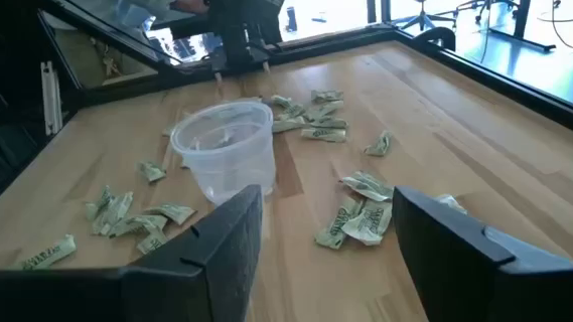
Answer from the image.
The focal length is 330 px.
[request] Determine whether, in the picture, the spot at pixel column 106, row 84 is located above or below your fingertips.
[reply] The spot at pixel column 106, row 84 appears above the fingertips in the picture.
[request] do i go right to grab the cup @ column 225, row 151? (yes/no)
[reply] no
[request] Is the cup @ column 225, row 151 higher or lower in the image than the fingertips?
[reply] The cup @ column 225, row 151 is higher in the image.
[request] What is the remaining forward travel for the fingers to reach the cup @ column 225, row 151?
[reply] I'd say 17.8 cm.
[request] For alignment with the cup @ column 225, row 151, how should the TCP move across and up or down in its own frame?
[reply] It's 7.9 cm left and 5.6 cm down.
